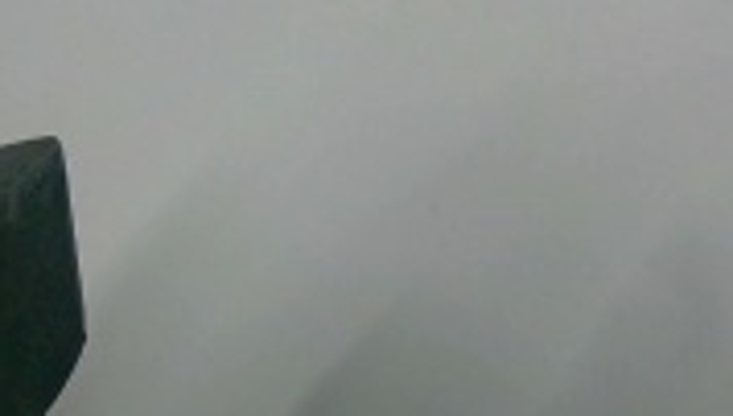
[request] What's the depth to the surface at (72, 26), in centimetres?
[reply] approx. 18.1 centimetres
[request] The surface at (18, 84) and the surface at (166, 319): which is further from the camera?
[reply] the surface at (18, 84)
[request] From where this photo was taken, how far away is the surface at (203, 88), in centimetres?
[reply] approx. 16.7 centimetres
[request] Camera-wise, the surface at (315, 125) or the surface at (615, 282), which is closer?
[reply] the surface at (615, 282)
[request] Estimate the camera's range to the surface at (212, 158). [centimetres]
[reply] approx. 15.8 centimetres
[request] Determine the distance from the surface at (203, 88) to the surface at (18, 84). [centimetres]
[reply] approx. 3.8 centimetres
